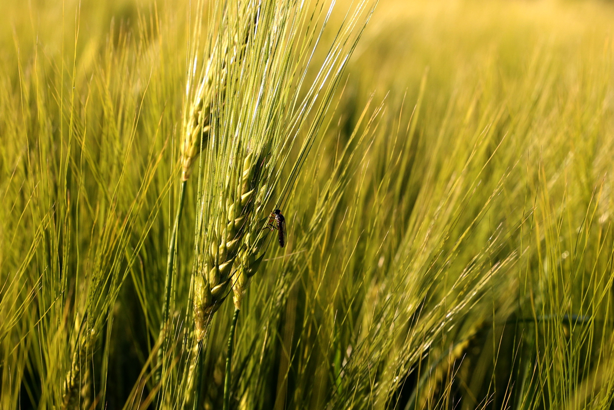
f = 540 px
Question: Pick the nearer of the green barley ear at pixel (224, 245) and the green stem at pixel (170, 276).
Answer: the green barley ear

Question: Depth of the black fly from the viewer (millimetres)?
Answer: 185 millimetres

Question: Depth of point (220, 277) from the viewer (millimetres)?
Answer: 163 millimetres

